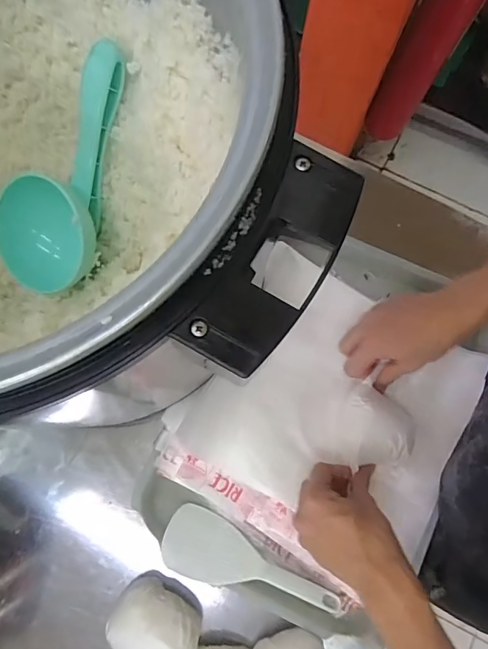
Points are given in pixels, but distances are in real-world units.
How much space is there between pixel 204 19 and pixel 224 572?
477 millimetres

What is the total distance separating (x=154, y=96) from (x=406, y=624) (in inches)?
17.64

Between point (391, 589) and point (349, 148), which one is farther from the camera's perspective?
point (349, 148)

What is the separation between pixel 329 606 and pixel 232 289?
401 millimetres

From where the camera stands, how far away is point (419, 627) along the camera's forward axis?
0.330m

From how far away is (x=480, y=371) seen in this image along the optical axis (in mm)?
510

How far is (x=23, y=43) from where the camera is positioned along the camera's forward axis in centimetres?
37.3

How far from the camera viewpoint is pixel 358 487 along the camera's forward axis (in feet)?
1.436

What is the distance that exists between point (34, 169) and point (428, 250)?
0.470m

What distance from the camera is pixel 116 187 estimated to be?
0.389 m

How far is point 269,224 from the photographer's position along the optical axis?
0.221 m

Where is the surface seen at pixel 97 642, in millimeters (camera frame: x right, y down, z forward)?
(-266, 577, 770)

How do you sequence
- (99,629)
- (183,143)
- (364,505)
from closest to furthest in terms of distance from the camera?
(183,143) < (364,505) < (99,629)

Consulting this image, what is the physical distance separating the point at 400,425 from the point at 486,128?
133.8cm

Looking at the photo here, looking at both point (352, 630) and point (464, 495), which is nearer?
point (464, 495)

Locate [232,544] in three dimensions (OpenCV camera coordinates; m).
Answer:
(-0.012, 0.233, 0.457)

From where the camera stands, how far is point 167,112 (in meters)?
0.336

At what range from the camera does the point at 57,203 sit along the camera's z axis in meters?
0.384

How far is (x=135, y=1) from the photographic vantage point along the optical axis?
34.1cm

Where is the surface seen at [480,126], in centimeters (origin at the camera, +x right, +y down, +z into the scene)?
(74.4, -62.3, 141.8)

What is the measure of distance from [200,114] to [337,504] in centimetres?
34.6

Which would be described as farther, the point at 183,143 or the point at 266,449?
the point at 266,449

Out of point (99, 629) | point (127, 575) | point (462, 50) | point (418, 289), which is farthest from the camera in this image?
point (462, 50)
